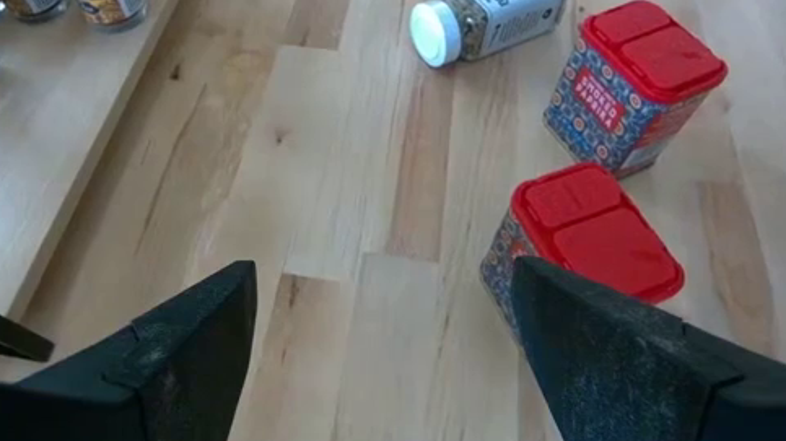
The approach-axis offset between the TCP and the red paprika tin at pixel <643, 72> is 6.8 inches.
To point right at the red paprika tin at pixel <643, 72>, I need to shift 5.8 inches right and 0.8 inches up.
